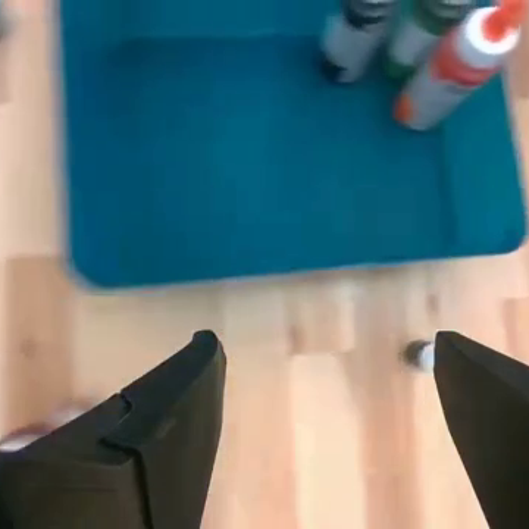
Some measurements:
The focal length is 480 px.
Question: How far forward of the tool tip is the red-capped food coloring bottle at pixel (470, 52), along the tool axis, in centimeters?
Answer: 18.0 centimeters

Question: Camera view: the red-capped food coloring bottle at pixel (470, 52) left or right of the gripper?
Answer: right

